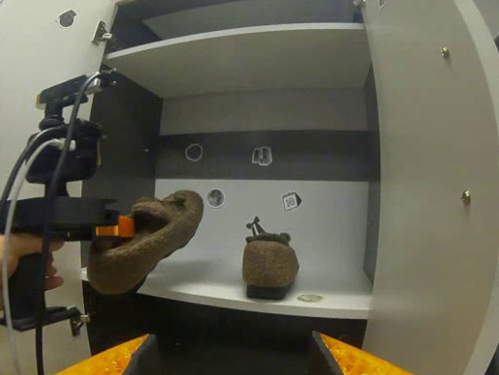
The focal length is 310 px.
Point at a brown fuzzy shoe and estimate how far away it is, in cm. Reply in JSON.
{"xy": [270, 260], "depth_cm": 39.3}
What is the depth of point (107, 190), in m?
0.537
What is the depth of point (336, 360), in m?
0.113
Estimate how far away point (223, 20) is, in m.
0.565
